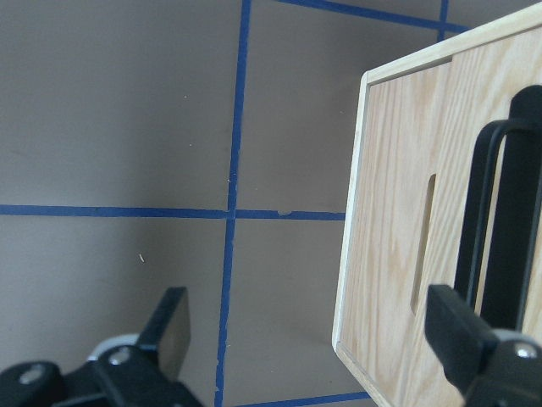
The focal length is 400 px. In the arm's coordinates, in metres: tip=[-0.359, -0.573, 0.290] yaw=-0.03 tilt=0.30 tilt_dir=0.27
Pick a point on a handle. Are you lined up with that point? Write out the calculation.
Handle: at (518, 198)
Where the gripper would land: (220, 209)
Offset right in the picture: about 0.140 m
Offset up in the picture: about 0.030 m
Picture right, in the arm's axes = (cos(yaw), sin(yaw)) = (cos(-0.03), sin(-0.03)) = (1.000, -0.030)
Picture up, in the arm's axes = (-sin(yaw), cos(yaw)) = (0.030, 1.000)
Move = offset right * picture right + offset up * picture up = 0.140 * (1.000, -0.030) + 0.030 * (0.030, 1.000) = (0.141, 0.026) m
Goal = tip + move = (-0.359, -0.573) + (0.141, 0.026) = (-0.218, -0.547) m
Length of the move = sqrt(0.141^2 + 0.026^2) = 0.143 m
Lined up (within 0.02 m)? 0.143 >= 0.02, so no
